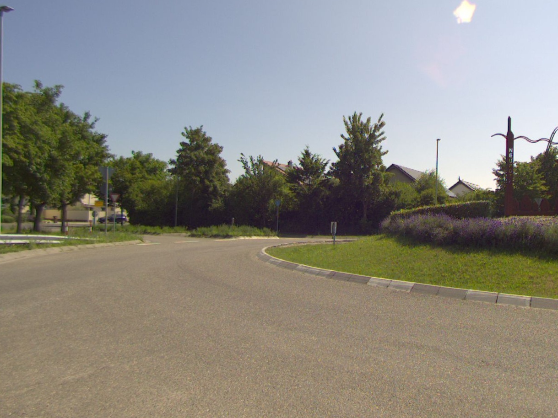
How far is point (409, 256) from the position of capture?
11.7 metres

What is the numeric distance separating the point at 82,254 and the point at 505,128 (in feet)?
48.8

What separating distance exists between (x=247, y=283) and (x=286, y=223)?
36413mm

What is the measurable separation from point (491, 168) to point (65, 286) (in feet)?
139

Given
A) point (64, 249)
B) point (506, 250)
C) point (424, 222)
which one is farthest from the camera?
point (64, 249)

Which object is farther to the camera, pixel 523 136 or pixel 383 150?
pixel 383 150

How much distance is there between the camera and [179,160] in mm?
50656

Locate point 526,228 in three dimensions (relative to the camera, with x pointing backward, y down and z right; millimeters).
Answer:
(-10585, 471, 6163)

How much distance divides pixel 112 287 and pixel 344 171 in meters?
32.5

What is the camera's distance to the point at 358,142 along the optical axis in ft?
129

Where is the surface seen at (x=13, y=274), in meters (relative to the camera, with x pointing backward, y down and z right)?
(-10.18, 1.32, -5.48)

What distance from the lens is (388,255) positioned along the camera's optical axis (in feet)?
39.9

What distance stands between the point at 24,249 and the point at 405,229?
40.4 ft

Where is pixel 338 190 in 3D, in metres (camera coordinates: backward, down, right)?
(-41.06, -1.64, 5.46)

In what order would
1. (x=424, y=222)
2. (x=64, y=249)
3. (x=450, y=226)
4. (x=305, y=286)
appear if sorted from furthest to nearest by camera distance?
(x=64, y=249) > (x=424, y=222) > (x=450, y=226) > (x=305, y=286)

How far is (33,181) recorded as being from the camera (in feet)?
86.0

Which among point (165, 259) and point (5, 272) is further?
point (165, 259)

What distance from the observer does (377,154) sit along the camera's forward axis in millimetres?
42862

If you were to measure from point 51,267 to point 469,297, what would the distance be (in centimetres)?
955

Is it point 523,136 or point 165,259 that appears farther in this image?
point 523,136

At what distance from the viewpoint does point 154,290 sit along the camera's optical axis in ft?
27.2

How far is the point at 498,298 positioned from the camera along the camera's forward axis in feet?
22.7

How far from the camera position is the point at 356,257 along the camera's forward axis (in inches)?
504
